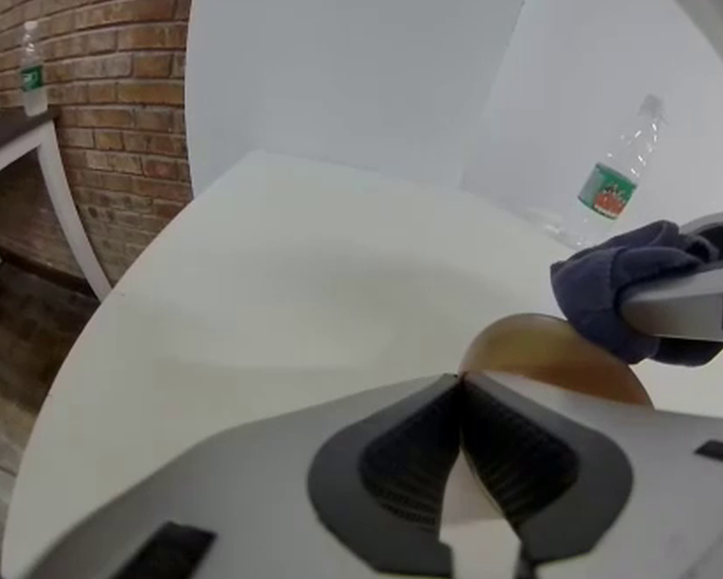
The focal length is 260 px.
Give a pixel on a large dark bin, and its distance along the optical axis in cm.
I can't spot any large dark bin.
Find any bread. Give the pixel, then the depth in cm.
This photo doesn't show any bread.
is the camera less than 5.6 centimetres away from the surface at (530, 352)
no
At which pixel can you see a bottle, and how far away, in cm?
(620, 178), 19.3 centimetres
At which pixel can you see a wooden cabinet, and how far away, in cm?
I can't see the wooden cabinet here.
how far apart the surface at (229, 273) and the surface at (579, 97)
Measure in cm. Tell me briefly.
About 52.9 centimetres, straight-line.
